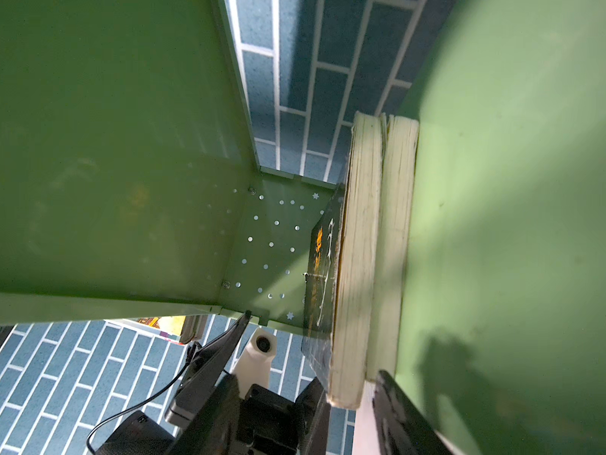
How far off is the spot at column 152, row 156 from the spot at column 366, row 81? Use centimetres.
24.5

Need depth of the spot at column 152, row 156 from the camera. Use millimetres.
132

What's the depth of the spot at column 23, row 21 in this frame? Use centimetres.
7.1

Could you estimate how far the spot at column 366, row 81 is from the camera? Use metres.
0.289

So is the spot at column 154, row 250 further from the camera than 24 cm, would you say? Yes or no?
No.

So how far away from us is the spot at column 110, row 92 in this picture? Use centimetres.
10.0

